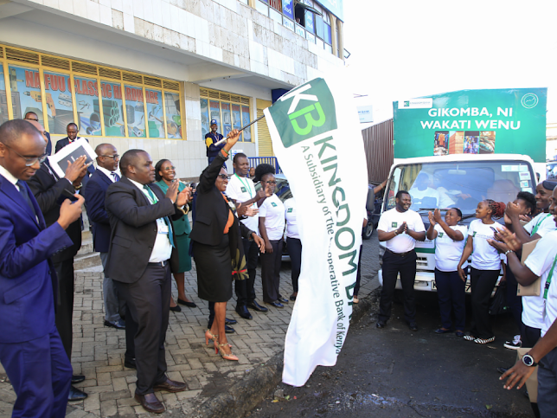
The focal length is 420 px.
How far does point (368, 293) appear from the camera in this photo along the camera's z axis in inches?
264

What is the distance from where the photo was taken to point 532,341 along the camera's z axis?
3.61 metres

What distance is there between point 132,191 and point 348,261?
174cm

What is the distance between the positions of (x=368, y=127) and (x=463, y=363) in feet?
28.4

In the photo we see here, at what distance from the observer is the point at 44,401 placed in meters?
2.33

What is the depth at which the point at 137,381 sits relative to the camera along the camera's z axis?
3258 millimetres

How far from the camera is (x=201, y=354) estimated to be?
13.8 ft

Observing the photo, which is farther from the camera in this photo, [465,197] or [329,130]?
[465,197]

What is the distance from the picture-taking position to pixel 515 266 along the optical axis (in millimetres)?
3052

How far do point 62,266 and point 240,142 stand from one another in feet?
40.7

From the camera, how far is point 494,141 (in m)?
6.72

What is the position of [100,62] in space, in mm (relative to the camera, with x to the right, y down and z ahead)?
(-4359, -3584, 10141)

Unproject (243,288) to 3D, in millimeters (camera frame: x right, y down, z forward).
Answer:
(-456, 1032, 5389)

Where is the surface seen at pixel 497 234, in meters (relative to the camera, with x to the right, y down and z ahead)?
(1.79, 0.21, 3.42)

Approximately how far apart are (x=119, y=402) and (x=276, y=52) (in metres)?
13.7

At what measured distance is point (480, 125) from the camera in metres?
6.74

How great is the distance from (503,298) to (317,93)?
3407 millimetres

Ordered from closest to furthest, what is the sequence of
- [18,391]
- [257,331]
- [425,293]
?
[18,391] < [257,331] < [425,293]

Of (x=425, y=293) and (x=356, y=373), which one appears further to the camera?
(x=425, y=293)

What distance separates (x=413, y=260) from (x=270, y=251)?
1.88 metres

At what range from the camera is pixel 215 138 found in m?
11.7

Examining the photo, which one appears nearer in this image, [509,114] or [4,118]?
[509,114]

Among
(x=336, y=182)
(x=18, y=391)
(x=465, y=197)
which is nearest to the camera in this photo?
(x=18, y=391)
